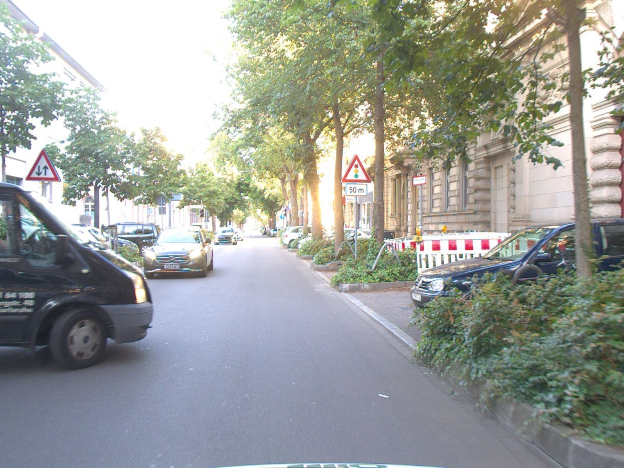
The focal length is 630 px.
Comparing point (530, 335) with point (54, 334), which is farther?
point (54, 334)

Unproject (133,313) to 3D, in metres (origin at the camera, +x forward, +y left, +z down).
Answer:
(7.07, 2.01, 0.85)

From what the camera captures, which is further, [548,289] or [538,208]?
[538,208]

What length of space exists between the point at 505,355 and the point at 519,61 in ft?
11.2

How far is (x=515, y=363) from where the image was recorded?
5288 mm

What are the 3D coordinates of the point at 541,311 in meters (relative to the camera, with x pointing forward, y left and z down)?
(6.27, -2.27, 0.73)

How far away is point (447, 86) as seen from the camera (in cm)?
766

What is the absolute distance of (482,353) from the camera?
6160 mm

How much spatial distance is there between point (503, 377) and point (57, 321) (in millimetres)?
4802

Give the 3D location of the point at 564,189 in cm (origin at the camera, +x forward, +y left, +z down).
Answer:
(1755, -700, -118)

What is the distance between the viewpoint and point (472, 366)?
6157 mm

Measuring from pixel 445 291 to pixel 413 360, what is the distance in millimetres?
1528

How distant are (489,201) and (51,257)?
1961 centimetres

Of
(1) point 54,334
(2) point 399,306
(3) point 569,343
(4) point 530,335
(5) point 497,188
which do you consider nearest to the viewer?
(3) point 569,343

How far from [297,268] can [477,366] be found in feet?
57.1

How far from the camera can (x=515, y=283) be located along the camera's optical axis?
7.30m

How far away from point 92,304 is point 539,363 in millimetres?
4868

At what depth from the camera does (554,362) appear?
4.82 meters

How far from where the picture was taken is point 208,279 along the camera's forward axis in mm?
18386

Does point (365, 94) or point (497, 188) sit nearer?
point (365, 94)

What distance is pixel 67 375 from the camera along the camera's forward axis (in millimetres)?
6567

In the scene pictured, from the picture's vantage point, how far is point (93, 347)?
271 inches

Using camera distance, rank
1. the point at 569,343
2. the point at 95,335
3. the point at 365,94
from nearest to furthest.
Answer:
1. the point at 569,343
2. the point at 95,335
3. the point at 365,94
